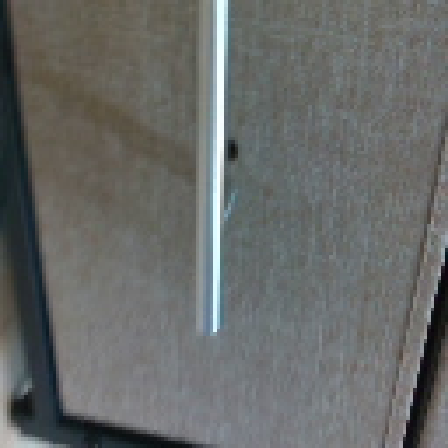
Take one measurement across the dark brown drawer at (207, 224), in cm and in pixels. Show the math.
True size ≈ 17.6 cm
Edge pixels: (40, 224), (425, 224)
Apparent size = 425 − 40 = 385 px
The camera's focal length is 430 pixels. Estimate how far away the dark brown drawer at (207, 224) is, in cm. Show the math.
Distance from the camera = focal length × true size ÷ apparent size = 430 × 17.6 ÷ 385 = 19.7 cm
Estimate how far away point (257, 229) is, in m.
0.19
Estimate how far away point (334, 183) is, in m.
0.18
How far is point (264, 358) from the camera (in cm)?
21.1
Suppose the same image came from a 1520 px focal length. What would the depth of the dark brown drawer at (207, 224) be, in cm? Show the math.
Distance from the camera = focal length × true size ÷ apparent size = 1520 × 17.6 ÷ 385 = 69.5 cm
